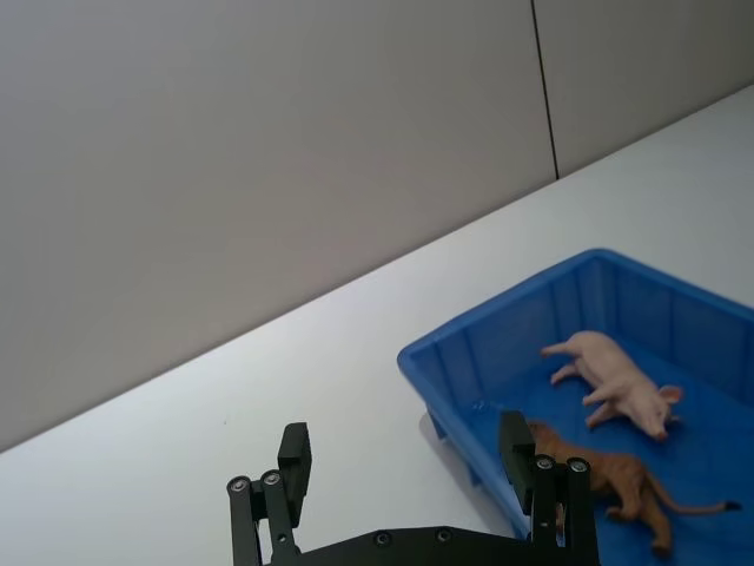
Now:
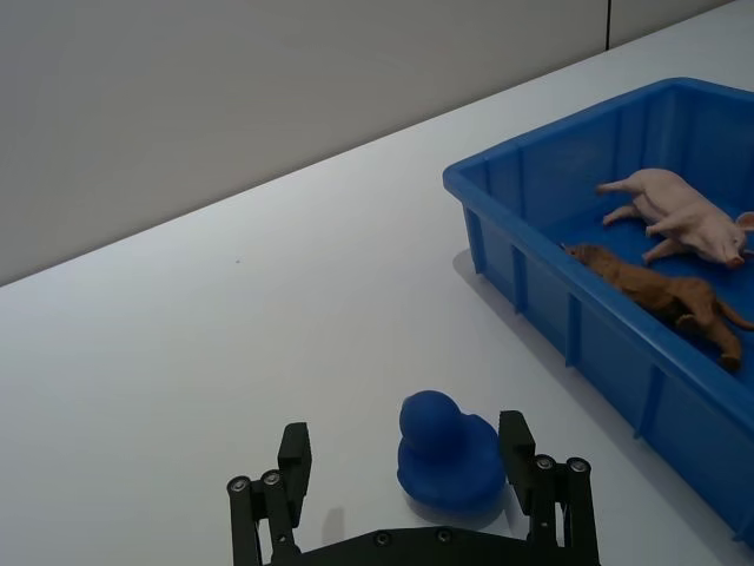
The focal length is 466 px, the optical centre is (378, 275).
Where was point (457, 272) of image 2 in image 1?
[422, 435]
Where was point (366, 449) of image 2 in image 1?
out of view
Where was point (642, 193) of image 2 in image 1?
[580, 357]
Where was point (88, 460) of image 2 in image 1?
out of view
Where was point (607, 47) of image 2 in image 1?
[557, 176]
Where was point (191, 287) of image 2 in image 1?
[179, 453]
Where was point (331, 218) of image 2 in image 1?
[310, 372]
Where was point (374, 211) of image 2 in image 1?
[348, 364]
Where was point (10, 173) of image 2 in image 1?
[14, 347]
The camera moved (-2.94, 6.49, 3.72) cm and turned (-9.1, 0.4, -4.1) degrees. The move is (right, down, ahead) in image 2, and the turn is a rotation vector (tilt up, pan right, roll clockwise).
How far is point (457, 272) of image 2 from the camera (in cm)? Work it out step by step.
Same point in image 1: (422, 435)
Lens distortion: small
Corrected for the turn = (422, 435) rotated by (9.1, -0.4, 4.1) degrees = (409, 358)
Shift in y = 358 − 272 = 86 px
Pixels from centre = 358 − 275 = 83 px
Depth = (focal length × move down − pixels from centre × move ahead) / shift = (466 × 6.49 − 83 × 3.72) / 86 = (3024.34 − 308.76) / 86 = 2715.58 / 86 = 31.6 cm
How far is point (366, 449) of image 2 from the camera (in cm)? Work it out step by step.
Same point in image 1: out of view, so can't triangulate
Depth ≈ 22.4 cm
